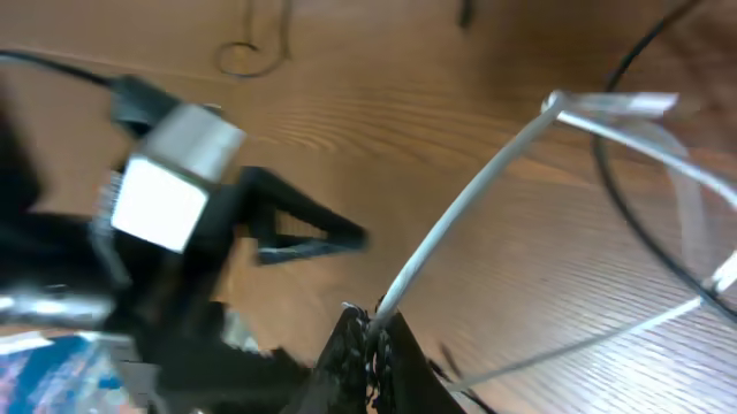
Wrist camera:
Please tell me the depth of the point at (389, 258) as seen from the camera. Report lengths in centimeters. The point at (389, 258) sits about 43.7 centimeters away.
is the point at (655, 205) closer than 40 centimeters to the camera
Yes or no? yes
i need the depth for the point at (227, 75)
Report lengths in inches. Estimated at 35.5 inches.
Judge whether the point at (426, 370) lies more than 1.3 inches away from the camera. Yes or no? yes
